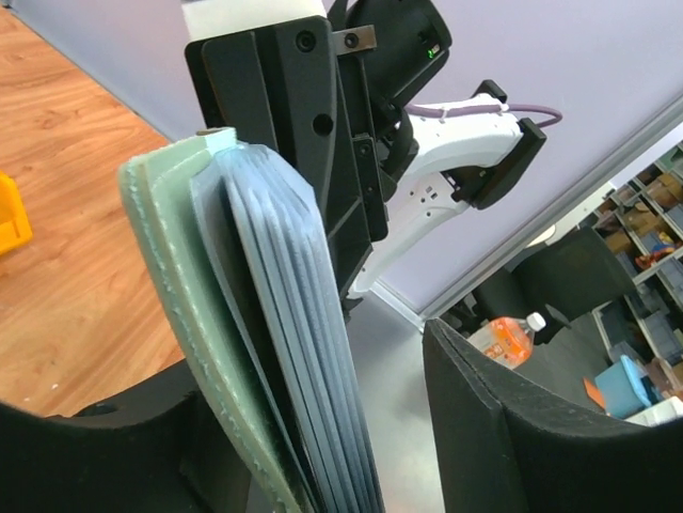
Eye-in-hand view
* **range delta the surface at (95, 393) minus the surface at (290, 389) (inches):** 16.0
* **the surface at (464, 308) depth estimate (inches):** 107.4
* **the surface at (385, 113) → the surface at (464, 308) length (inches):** 100.8
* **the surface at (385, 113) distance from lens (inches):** 11.8
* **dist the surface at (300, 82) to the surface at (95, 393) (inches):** 17.3
